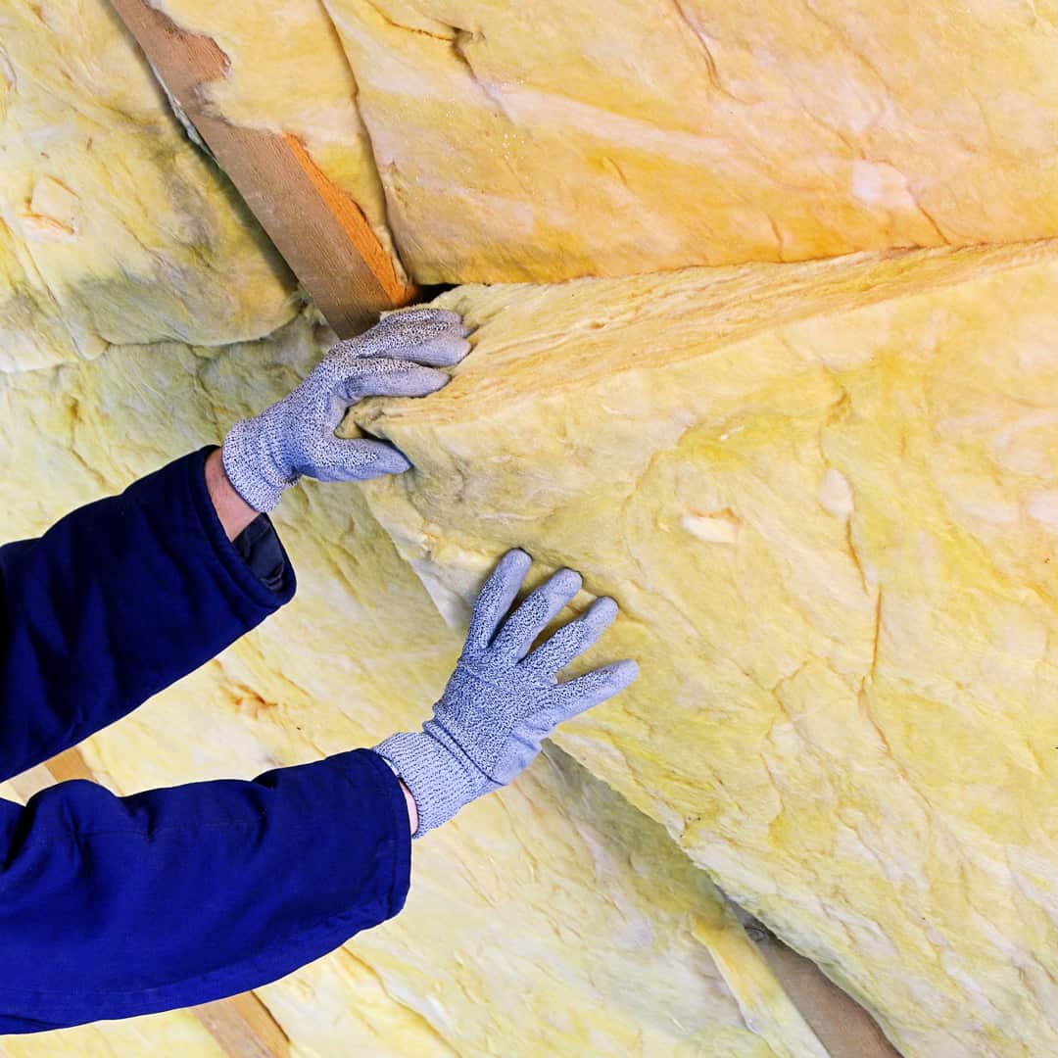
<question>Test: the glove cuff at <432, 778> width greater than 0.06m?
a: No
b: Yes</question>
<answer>b</answer>
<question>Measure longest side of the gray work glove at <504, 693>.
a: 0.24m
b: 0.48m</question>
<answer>a</answer>
